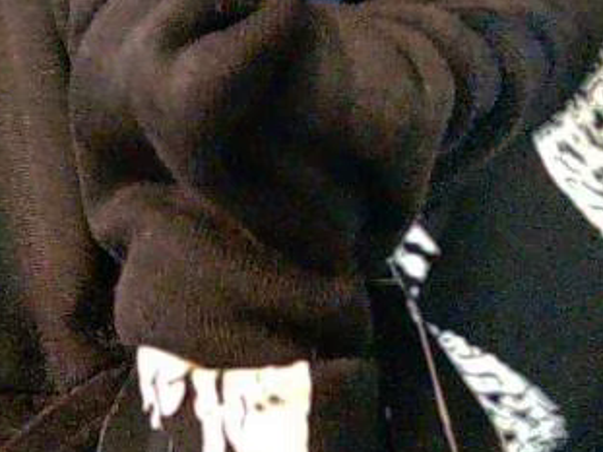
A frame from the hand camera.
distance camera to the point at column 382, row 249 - 7.6 cm.
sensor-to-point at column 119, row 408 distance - 7.3 cm.
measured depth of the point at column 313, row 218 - 6.7 cm.
